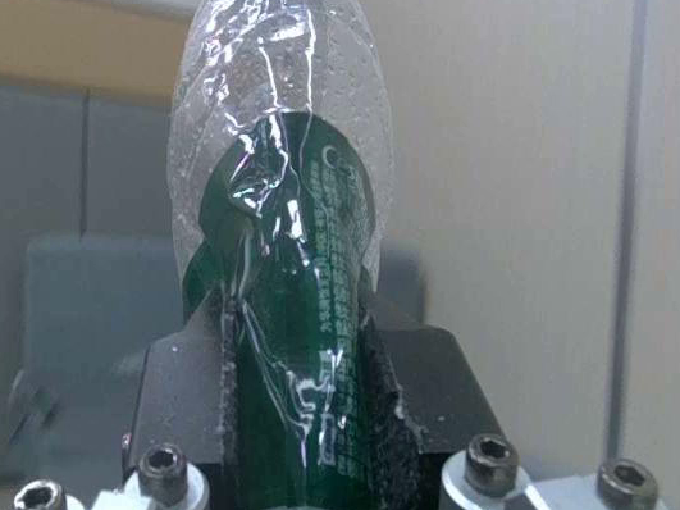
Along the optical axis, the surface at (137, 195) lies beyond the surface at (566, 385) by 486 millimeters.
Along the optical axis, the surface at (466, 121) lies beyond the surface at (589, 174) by 196 millimeters.
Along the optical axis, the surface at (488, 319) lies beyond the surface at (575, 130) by 165 millimeters.
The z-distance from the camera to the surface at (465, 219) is 1221 millimeters.
